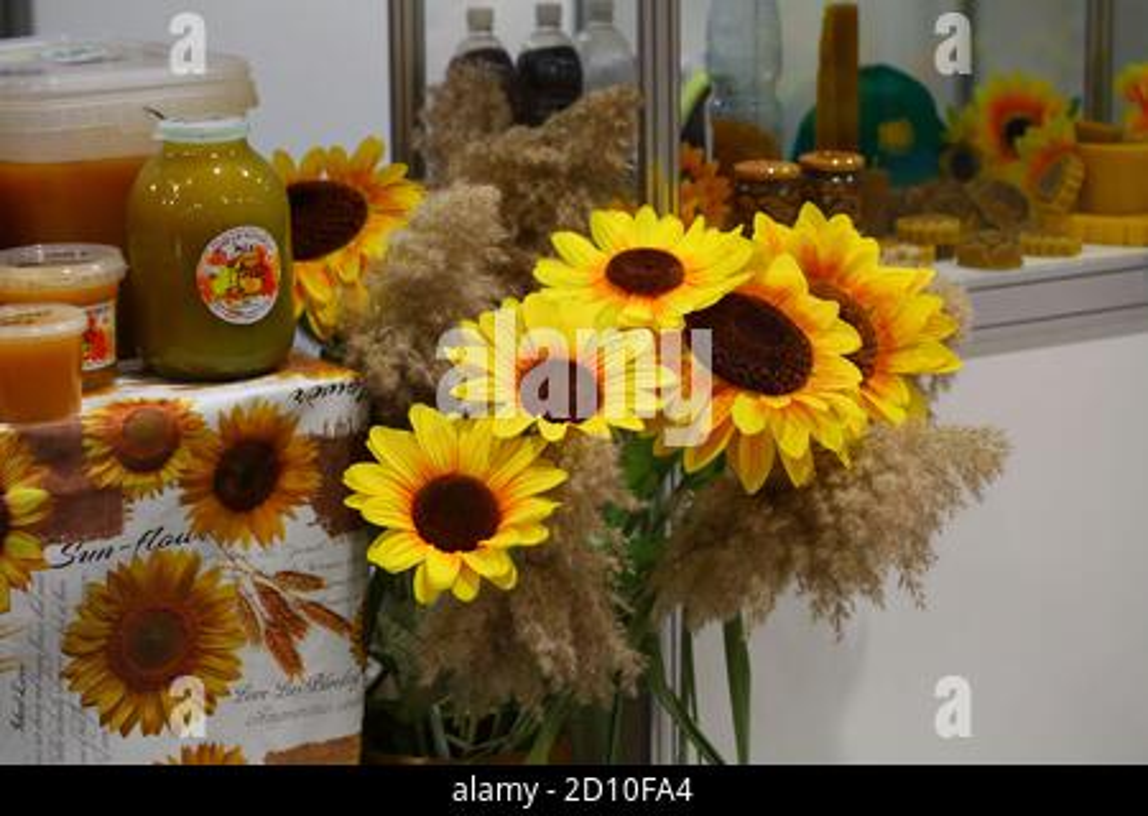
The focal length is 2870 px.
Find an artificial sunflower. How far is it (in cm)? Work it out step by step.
Location: (776, 378)
Opposite edges: (758, 490), (789, 256)
Apparent size = √((789 − 758)² + (490 − 256)²) = 236 px
True size ≈ 15.4 cm
Distance from the camera = focal length × true size ÷ apparent size = 2870 × 15.4 ÷ 236 = 187.3 cm
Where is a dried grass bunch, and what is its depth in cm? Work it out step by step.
Location: (827, 529)
Opposite edges: (659, 595), (1006, 457)
Apparent size = √((1006 − 659)² + (595 − 457)²) = 373 px
True size ≈ 24.4 cm
Distance from the camera = focal length × true size ÷ apparent size = 2870 × 24.4 ÷ 373 = 187.7 cm
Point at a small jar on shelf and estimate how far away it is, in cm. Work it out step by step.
Location: (835, 182)
Opposite edges: (817, 151), (858, 225)
Apparent size = √((858 − 817)² + (225 − 151)²) = 85 px
True size ≈ 6.6 cm
Distance from the camera = focal length × true size ÷ apparent size = 2870 × 6.6 ÷ 85 = 222.8 cm
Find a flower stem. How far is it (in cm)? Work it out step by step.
Location: (738, 682)
Opposite edges: (735, 615), (746, 763)
Apparent size = √((746 − 735)² + (763 − 615)²) = 148 px
True size ≈ 10.4 cm
Distance from the camera = focal length × true size ÷ apparent size = 2870 × 10.4 ÷ 148 = 201.7 cm
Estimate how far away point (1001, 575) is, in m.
2.465
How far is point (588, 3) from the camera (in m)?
2.202
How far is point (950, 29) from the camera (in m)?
2.614
